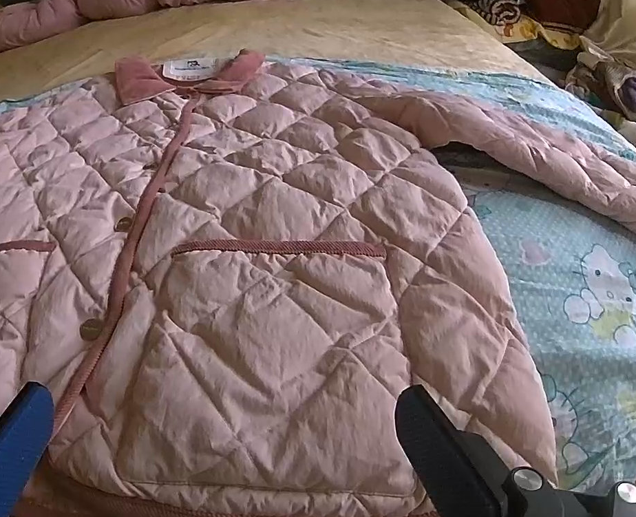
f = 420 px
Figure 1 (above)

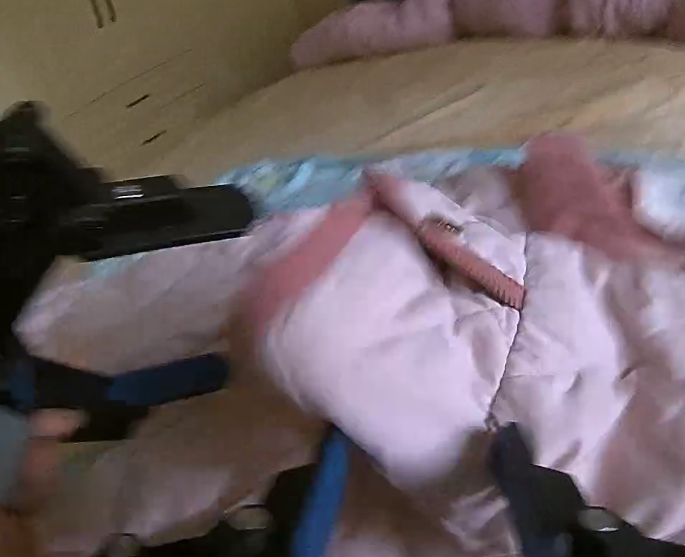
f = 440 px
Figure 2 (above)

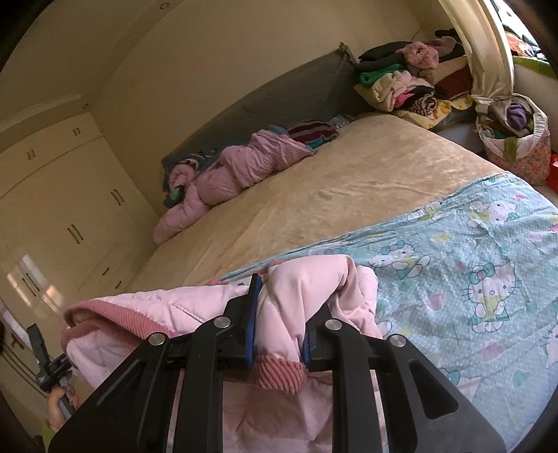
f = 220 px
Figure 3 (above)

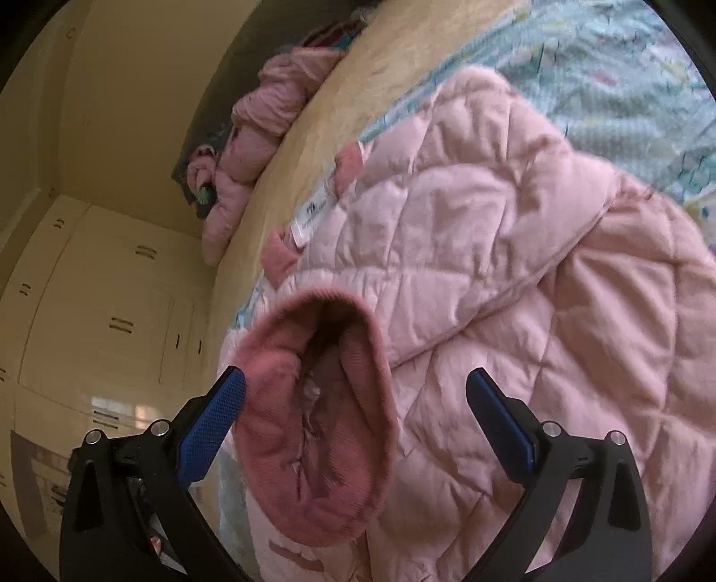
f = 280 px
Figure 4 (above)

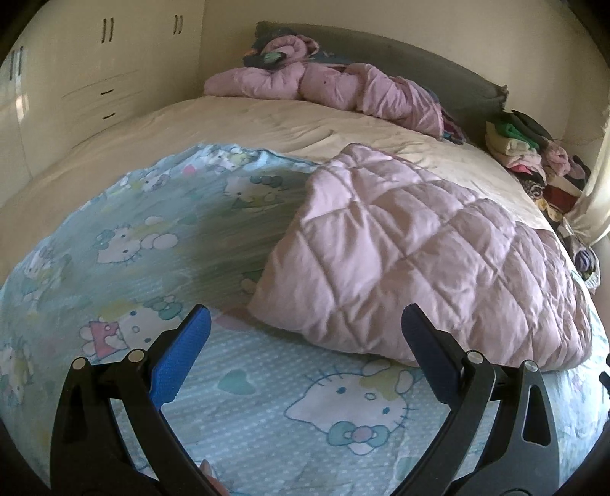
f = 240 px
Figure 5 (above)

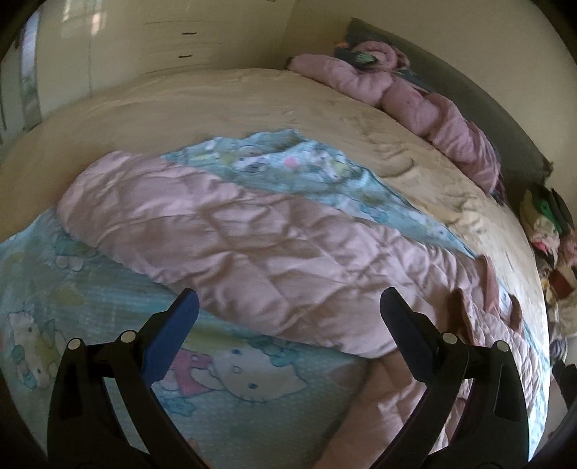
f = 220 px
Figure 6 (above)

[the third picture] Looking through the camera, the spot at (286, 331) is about 7.7 cm away.
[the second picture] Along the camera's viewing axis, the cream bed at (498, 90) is 62.9 cm out.
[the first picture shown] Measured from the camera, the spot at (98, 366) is 20.8 cm away.
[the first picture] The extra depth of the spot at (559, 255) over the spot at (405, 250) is 4.8 cm.
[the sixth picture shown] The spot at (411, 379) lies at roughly 15.7 cm from the camera.
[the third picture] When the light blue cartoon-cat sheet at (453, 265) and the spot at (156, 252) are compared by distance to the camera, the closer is the light blue cartoon-cat sheet at (453, 265).
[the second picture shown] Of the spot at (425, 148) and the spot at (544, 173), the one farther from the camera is the spot at (425, 148).
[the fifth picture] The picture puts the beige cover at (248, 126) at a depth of 66.7 cm.
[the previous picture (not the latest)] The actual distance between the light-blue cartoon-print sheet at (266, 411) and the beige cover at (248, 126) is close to 73.9 cm.
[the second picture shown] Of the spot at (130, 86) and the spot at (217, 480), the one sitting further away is the spot at (130, 86).
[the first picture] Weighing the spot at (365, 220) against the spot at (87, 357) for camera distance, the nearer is the spot at (87, 357).
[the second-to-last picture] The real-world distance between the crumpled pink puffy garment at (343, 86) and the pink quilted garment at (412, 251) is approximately 115.5 cm.
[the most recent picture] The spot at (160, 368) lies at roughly 6.0 cm from the camera.
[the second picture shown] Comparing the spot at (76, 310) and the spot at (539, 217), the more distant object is the spot at (76, 310).
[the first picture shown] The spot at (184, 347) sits 21.3 cm from the camera.
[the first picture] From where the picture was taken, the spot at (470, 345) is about 22.8 cm away.
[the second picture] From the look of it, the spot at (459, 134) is 50.6 cm from the camera.
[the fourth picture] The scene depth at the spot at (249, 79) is 123.3 cm.
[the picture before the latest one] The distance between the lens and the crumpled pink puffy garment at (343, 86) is 100.0 cm.
